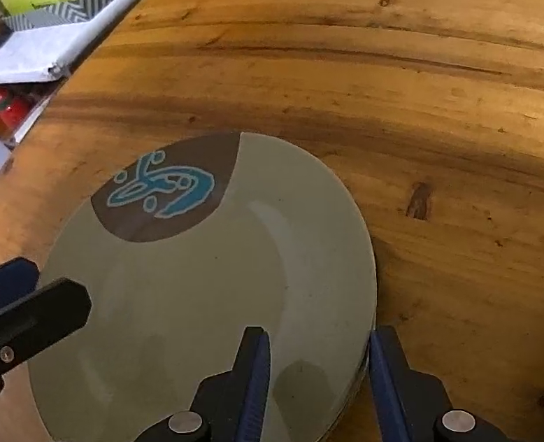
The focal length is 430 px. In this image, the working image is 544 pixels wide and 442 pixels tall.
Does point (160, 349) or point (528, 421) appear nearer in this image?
point (528, 421)

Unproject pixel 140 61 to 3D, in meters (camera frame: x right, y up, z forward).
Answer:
(-0.110, 0.129, 0.324)

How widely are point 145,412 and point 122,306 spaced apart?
4.4 cm

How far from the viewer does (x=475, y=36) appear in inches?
8.64

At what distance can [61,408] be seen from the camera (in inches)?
5.64

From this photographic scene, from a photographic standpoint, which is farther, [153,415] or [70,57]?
[70,57]

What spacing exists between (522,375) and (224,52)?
26.6 cm

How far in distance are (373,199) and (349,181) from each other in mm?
15

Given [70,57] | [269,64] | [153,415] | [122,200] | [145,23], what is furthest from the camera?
[70,57]

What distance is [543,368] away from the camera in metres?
0.12

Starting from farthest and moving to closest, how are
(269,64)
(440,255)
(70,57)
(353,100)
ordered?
(70,57)
(269,64)
(353,100)
(440,255)

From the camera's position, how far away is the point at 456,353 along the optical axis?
5.44 inches

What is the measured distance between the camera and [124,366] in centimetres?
15.2

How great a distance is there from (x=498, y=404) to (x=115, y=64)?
0.36 m

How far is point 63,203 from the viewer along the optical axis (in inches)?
10.26

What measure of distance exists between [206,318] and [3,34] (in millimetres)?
695

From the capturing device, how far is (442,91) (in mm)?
204

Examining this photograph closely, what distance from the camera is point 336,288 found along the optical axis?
0.13 metres

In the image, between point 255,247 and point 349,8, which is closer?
point 255,247

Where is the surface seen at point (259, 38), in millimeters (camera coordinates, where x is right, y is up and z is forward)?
(-10, 128, 283)

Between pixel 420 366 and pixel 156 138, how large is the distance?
0.20 m

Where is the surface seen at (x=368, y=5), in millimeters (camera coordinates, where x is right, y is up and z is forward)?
(64, 150, 267)

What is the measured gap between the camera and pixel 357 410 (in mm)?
141
